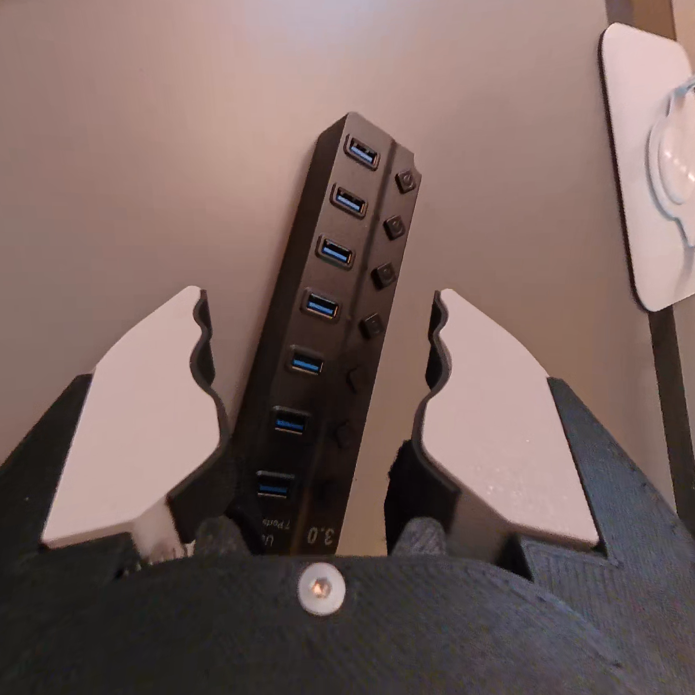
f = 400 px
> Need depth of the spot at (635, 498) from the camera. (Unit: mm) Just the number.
71
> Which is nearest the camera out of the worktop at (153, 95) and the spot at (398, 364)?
worktop at (153, 95)
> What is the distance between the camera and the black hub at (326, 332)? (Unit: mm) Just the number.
151
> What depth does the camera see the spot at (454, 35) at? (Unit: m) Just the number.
0.214
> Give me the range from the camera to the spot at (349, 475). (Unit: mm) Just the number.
159
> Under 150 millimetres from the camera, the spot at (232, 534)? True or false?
true
